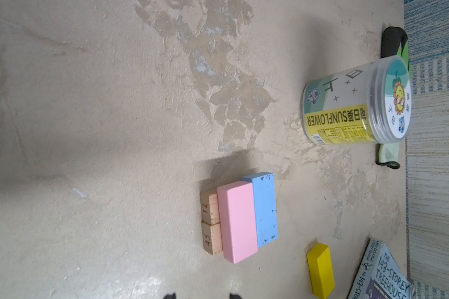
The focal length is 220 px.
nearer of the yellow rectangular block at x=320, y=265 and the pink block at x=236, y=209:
pink block
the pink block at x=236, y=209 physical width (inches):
1.3
